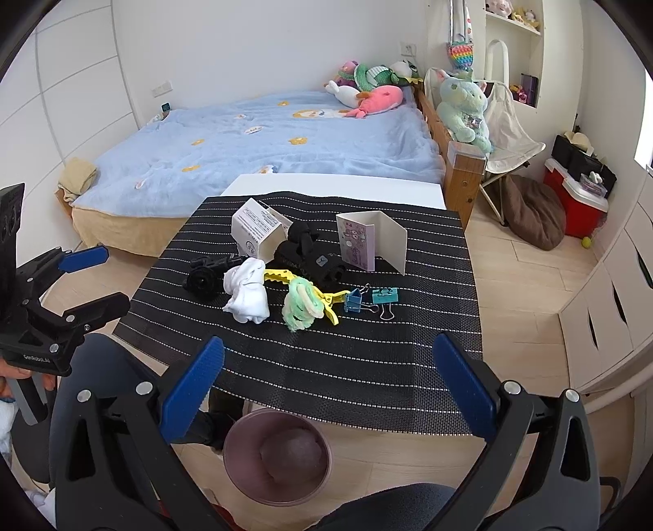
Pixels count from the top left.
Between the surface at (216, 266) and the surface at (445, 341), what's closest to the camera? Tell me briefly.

It looks like the surface at (445, 341) is nearer.

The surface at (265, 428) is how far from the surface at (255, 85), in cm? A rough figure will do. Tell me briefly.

Roughly 181 cm.

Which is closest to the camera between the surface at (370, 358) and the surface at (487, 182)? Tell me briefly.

The surface at (370, 358) is the nearer one.

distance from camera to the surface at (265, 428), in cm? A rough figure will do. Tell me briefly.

That's 49 cm.

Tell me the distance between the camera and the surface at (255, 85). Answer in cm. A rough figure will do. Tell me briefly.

Roughly 131 cm from the viewpoint.

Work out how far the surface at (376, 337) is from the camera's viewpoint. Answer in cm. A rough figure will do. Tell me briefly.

The surface at (376, 337) sits about 22 cm away.

